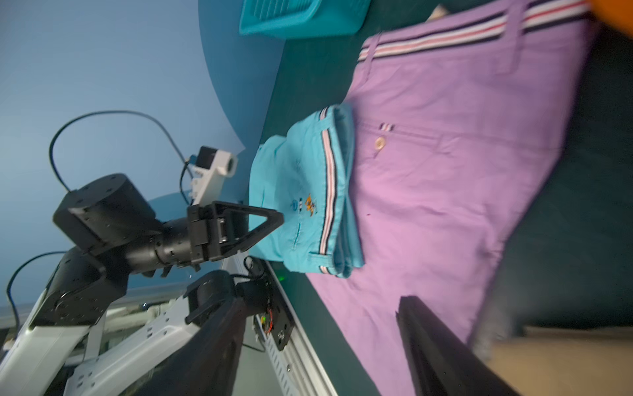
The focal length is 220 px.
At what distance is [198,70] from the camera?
0.520 m

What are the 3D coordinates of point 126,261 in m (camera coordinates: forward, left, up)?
(0.264, 0.224, -0.076)

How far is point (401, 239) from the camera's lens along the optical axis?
0.248 metres

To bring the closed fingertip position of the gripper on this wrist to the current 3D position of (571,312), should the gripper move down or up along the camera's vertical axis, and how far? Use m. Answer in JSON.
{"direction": "down", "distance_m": 0.027}

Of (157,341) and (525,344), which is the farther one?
(157,341)

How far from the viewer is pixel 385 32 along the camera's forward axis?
30.5 cm

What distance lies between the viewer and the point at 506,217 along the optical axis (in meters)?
0.183

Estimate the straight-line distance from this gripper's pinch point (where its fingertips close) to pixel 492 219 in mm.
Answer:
178

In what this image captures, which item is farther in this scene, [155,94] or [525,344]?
[155,94]

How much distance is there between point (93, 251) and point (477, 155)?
0.403m

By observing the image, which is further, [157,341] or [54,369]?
[157,341]

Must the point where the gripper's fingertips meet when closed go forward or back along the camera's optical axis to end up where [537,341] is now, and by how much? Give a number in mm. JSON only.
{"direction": "forward", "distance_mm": 56}

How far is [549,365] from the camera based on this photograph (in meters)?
0.140

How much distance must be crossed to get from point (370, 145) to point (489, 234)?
0.159 m

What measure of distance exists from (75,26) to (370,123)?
565 mm

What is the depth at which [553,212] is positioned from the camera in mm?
166

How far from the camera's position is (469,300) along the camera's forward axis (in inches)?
7.69

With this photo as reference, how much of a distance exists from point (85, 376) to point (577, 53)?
65.3cm

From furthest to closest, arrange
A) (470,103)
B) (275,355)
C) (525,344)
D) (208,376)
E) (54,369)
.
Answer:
(275,355)
(54,369)
(470,103)
(525,344)
(208,376)

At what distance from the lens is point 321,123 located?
29.5 centimetres

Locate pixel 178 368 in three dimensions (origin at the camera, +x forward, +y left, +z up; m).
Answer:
(0.062, 0.038, -0.046)

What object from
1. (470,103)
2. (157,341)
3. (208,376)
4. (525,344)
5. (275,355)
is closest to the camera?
(208,376)

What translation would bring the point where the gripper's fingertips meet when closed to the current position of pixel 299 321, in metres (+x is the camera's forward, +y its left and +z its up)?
(0.289, 0.032, -0.156)

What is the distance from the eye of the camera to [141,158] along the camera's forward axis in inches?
21.21

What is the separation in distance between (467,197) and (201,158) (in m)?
0.333

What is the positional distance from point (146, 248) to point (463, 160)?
1.168ft

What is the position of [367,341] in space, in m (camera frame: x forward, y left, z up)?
(0.270, -0.064, -0.168)
